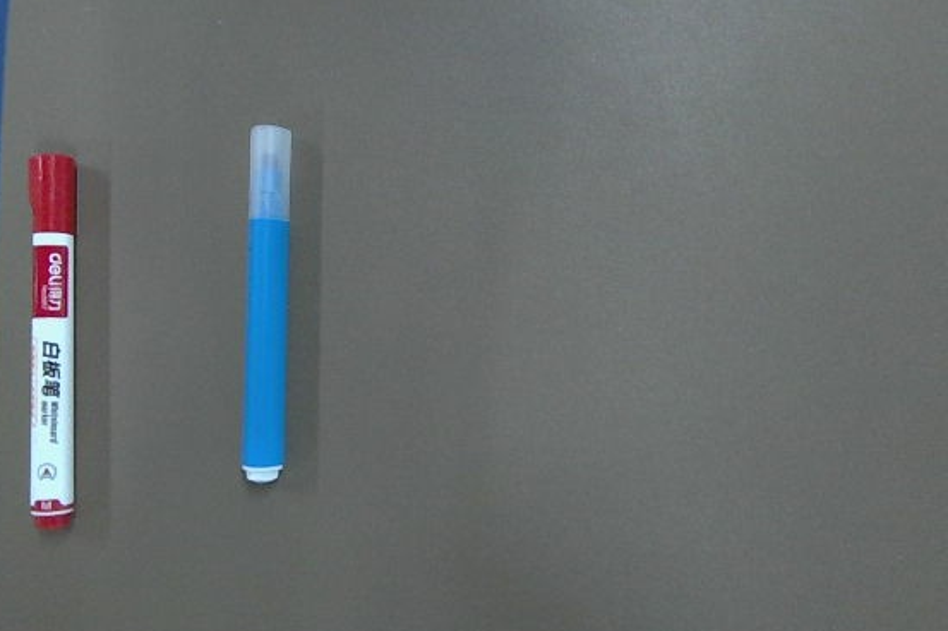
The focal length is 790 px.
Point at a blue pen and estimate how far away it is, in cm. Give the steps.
Location: (271, 143)
Endpoints: (262, 482), (272, 126)
Span in the image = √((272 − 262)² + (482 − 126)²) = 356 px
True span ≈ 13.4 cm
Distance from the camera = focal length × true span / span in the image = 790 × 13.4 / 356 = 29.7 cm
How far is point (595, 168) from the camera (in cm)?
29.5
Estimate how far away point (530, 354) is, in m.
0.295
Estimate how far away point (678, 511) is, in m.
0.286
